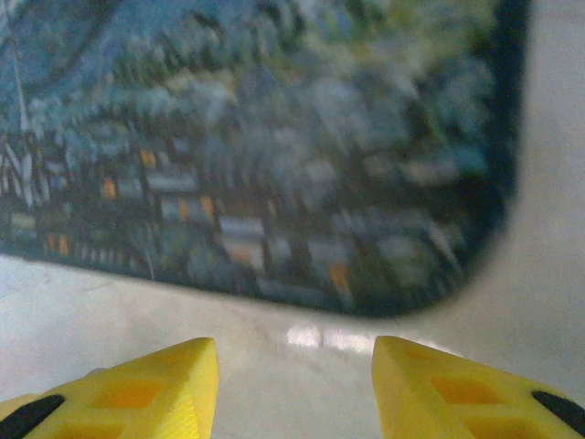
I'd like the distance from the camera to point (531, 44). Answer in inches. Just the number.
3.4
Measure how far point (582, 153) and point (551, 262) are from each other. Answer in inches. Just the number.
1.1
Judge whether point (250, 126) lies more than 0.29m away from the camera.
No.
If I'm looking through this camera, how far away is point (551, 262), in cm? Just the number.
9.1
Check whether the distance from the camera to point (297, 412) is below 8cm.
No.
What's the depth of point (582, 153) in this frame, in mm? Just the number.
85
